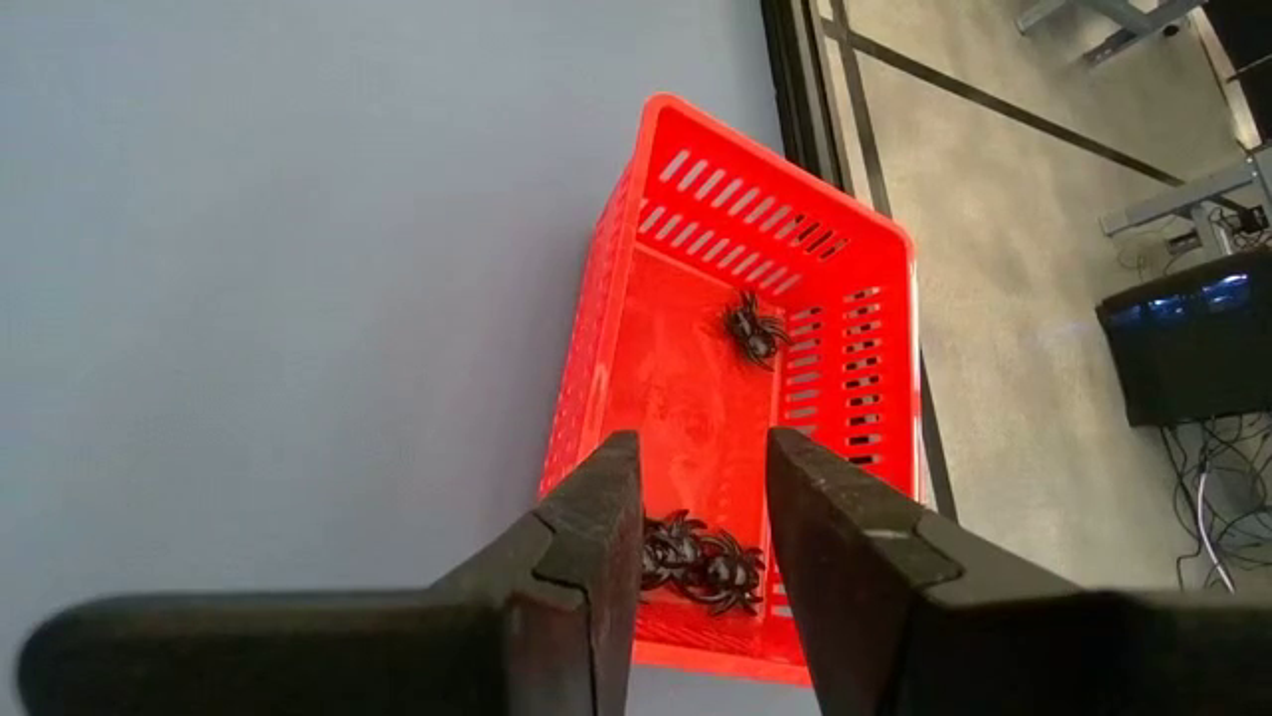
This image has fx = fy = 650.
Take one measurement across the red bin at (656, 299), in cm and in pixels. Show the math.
Physical span: about 15.1 cm
Edges: (690, 670), (796, 167)
Span in pixels = sqrt((796 - 690)^2 + (670 - 167)^2) = 514 px
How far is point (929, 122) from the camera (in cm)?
196.8
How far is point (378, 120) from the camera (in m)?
0.205
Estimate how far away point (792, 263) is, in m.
0.244
